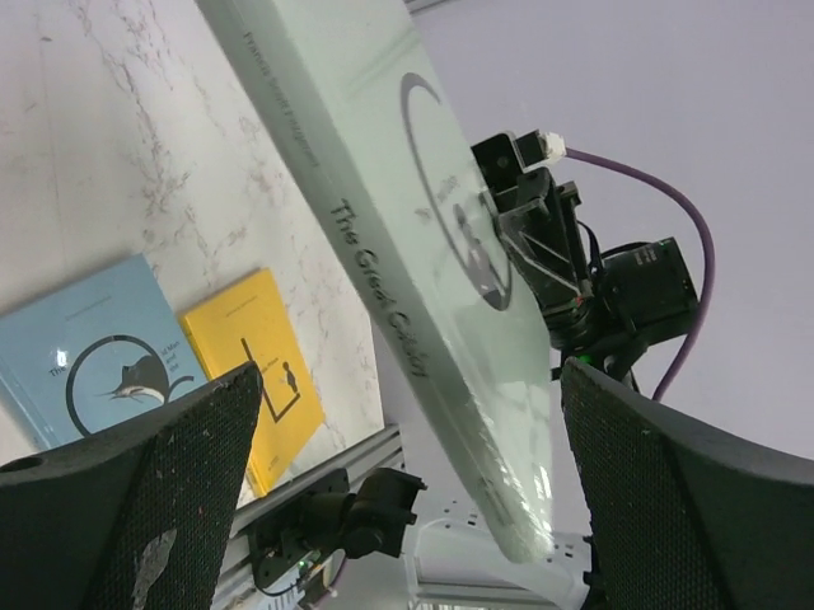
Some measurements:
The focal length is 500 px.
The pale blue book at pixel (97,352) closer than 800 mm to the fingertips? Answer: yes
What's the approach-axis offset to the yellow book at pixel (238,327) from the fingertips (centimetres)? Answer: 24.3
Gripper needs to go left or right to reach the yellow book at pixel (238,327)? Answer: left
